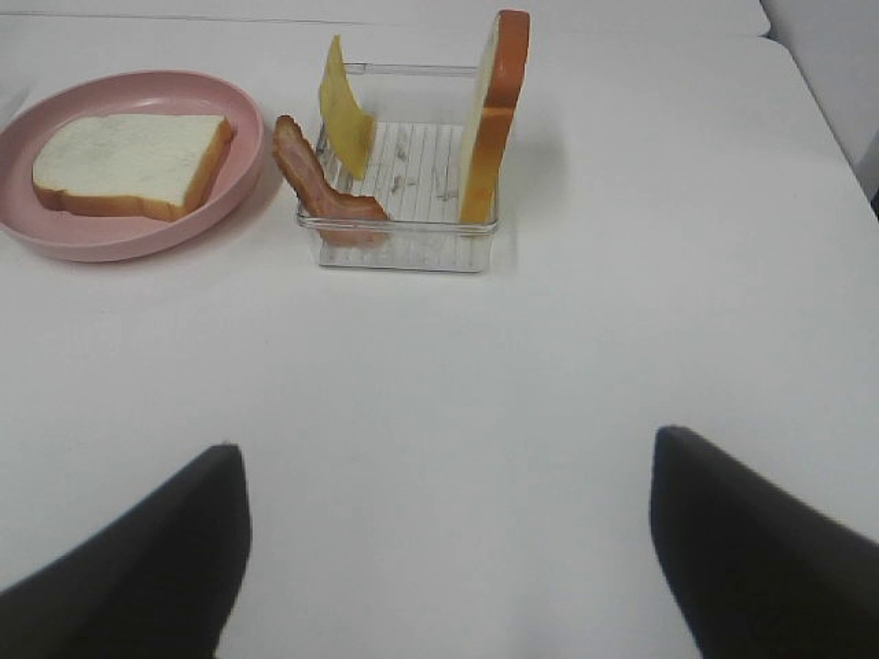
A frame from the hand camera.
Operator: Is the white bread slice at (151,165) small enough across to fit a 23 cm opening? Answer yes or no.
Robot: Yes
Operator: Let me know the depth of the plate at (59,234). Give it in cm.
Robot: 49.2 cm
Operator: how far away is the bacon at (322,199) from the camera in this shot
Give it in cm.
Robot: 46.0 cm
Operator: How far back from the lens is the white bread slice at (151,165), in cm?
Robot: 50.7 cm
